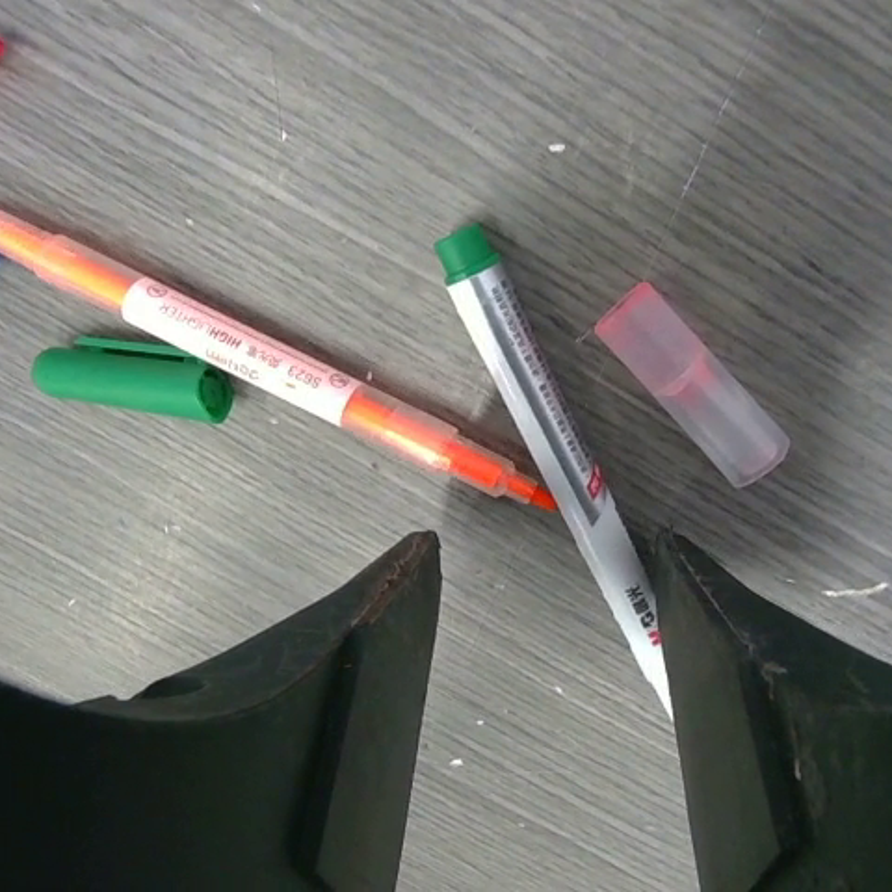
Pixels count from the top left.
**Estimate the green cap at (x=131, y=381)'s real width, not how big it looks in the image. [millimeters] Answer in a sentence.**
Measured across, the green cap at (x=131, y=381) comes to 14 mm.

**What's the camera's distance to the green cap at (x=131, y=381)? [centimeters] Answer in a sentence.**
The green cap at (x=131, y=381) lies at roughly 14.9 cm from the camera.

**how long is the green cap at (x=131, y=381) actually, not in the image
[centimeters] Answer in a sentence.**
The real-world length of the green cap at (x=131, y=381) comes to approximately 4.3 cm.

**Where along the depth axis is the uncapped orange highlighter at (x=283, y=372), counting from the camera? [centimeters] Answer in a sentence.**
The camera sees the uncapped orange highlighter at (x=283, y=372) at a depth of 14.4 cm.

